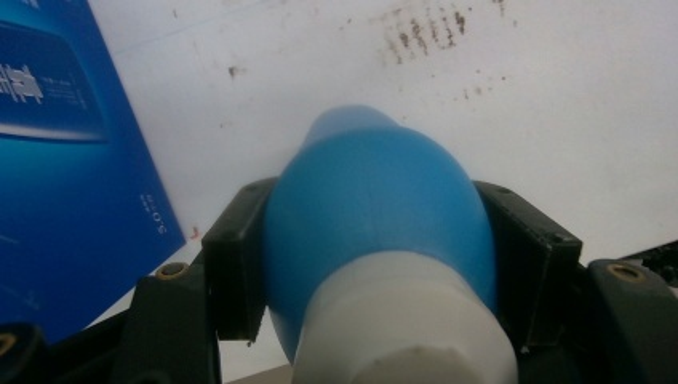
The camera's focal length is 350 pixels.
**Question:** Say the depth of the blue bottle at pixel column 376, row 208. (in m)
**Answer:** 0.074 m

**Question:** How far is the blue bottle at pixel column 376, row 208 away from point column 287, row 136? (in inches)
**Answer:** 8.6 in

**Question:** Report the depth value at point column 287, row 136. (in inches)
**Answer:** 11.0 in

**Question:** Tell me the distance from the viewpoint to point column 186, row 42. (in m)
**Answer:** 0.263 m

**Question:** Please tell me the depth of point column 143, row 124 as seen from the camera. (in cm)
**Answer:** 27.3 cm

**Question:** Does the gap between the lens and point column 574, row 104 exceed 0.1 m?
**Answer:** yep

